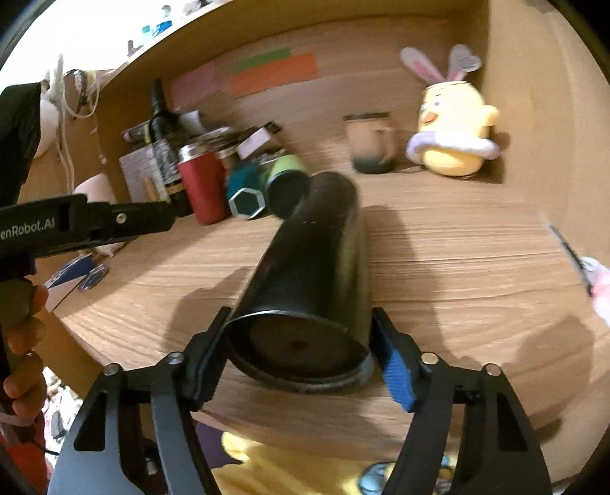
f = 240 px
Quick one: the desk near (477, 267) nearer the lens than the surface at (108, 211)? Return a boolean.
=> False
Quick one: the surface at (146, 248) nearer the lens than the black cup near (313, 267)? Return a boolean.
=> False
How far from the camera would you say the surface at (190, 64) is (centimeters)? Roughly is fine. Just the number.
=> 38
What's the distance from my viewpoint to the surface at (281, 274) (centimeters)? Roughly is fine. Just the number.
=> 10
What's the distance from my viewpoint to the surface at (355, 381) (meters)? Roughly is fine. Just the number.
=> 0.10
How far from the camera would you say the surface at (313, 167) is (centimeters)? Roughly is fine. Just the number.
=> 51
